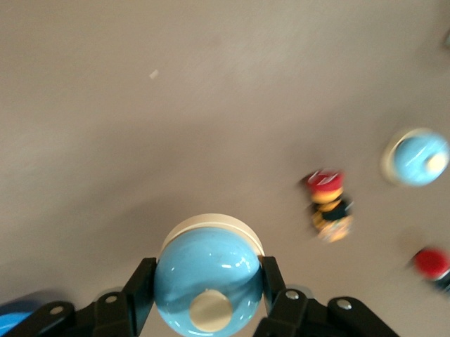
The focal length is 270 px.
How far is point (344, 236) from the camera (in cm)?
34.7
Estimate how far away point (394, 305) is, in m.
0.383
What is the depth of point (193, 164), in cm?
30.2
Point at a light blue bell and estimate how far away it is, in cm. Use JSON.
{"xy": [209, 280], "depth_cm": 12.5}
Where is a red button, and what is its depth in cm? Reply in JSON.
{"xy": [433, 262], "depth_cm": 34.4}
